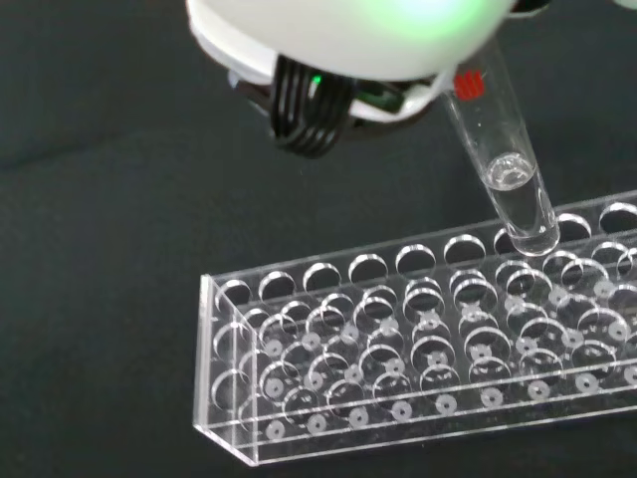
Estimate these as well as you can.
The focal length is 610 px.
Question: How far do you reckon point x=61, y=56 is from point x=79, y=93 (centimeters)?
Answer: 7 centimeters

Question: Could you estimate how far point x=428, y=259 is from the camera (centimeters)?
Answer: 32 centimeters

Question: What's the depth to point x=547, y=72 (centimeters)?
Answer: 43 centimeters

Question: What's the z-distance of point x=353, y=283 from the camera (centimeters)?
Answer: 32 centimeters

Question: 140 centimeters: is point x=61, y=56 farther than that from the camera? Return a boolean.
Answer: false

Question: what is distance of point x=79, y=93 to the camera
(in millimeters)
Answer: 558 millimeters

